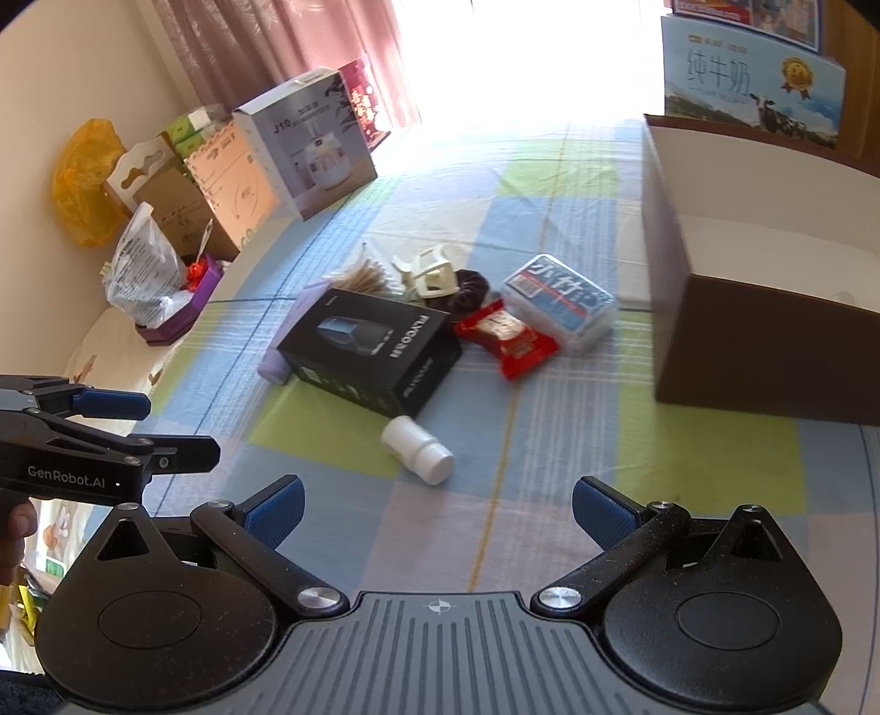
* **larger camera distance the white pill bottle or the dark scrunchie:** the dark scrunchie
* **the white pill bottle long side:** 2 in
* **the white pill bottle width:** 1 in
* **viewer distance to the red snack packet:** 12 in
* **farther object (the brown storage box at 758,335 | the black shaver box at 371,349):** the black shaver box
